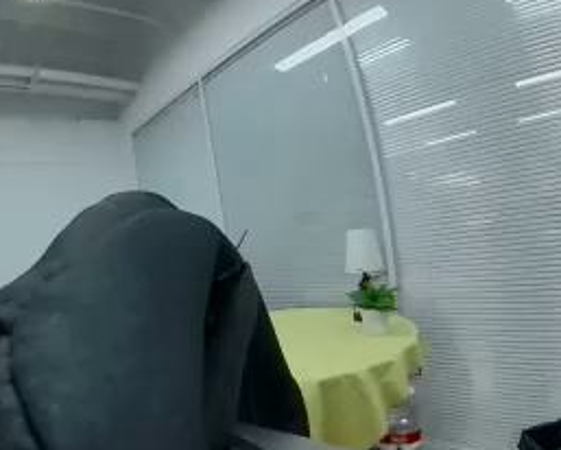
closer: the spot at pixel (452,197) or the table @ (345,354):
the table @ (345,354)
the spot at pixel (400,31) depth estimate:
1.5 m
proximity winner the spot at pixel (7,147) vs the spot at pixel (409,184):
the spot at pixel (409,184)
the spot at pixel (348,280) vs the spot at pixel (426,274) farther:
the spot at pixel (348,280)
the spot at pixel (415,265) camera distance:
1.6 m
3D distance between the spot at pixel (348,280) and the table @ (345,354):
0.8 m
